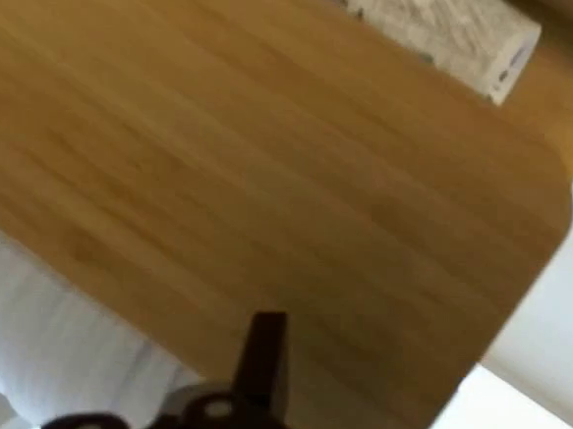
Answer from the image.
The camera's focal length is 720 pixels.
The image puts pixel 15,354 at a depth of 198 mm.
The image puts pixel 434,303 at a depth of 158 mm.
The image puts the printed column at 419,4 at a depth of 197 mm.
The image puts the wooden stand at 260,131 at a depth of 171 mm.
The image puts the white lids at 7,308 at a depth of 193 mm.
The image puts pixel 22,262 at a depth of 185 mm.
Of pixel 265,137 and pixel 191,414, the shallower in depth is pixel 191,414.
